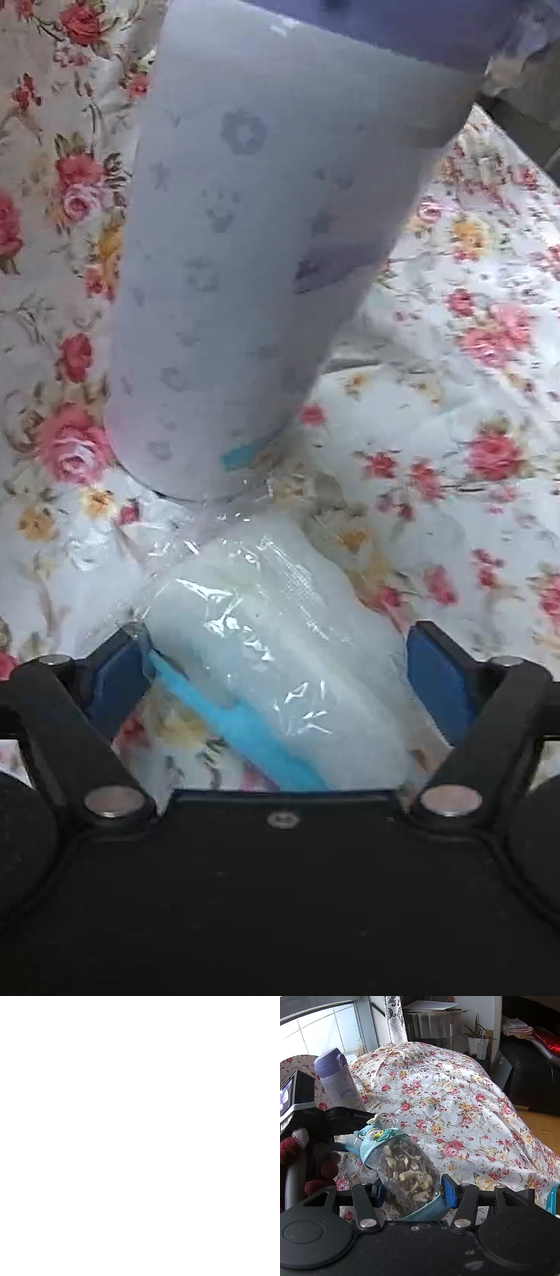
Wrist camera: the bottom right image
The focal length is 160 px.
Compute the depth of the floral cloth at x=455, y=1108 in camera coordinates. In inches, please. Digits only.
14.0

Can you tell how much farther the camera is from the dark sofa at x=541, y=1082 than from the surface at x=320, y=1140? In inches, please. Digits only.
19.8

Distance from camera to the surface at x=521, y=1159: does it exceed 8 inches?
yes

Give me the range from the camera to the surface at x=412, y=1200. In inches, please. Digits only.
4.2

